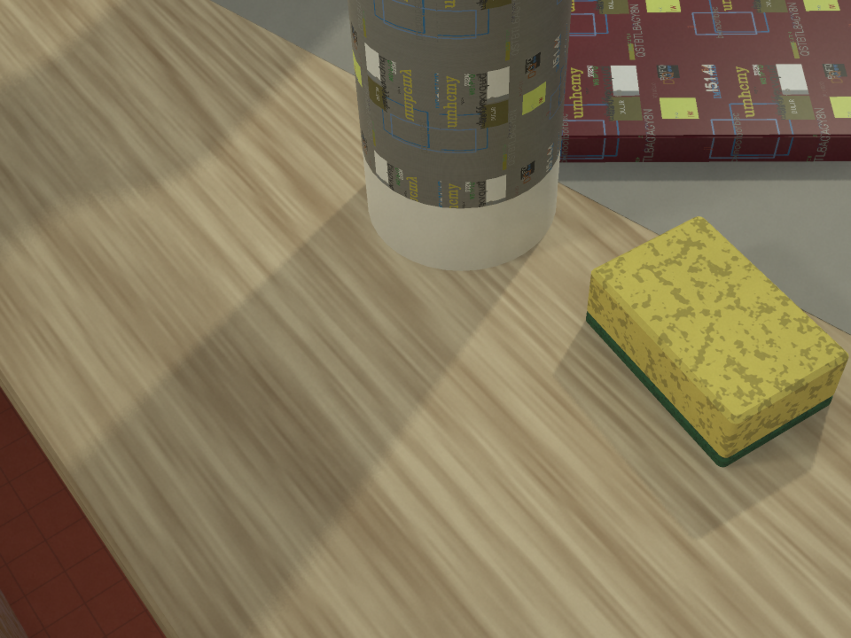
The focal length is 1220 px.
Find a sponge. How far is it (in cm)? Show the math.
Pixel: (714, 339)
Endpoints: (635, 248), (795, 424)
Apparent span = √((795 − 635)² + (424 − 248)²) = 238 px
Real span ≈ 9.5 cm
Distance = focal length × real span ÷ apparent span = 1220 × 9.5 ÷ 238 = 48.7 cm
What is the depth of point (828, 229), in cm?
55.0
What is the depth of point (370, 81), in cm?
48.0
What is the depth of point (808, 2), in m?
0.625
